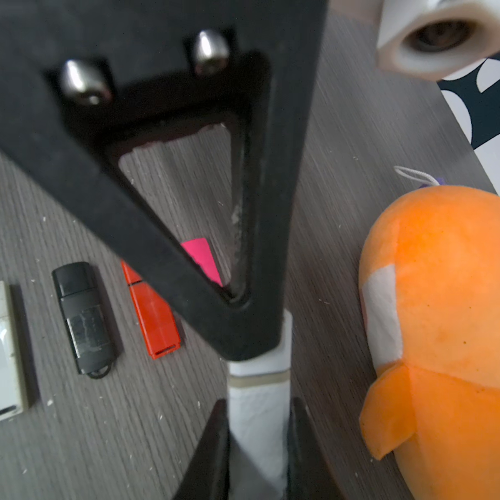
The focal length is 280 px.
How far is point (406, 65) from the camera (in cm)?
9.3
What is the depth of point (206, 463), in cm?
6.7
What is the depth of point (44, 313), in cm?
13.9
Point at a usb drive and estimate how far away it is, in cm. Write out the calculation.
Pixel: (259, 402)
Edges: (227, 404), (290, 405)
Apparent size = √((290 − 227)² + (405 − 404)²) = 63 px
Actual size ≈ 1.8 cm
Depth = focal length × actual size / apparent size = 280 × 1.8 / 63 = 8.0 cm
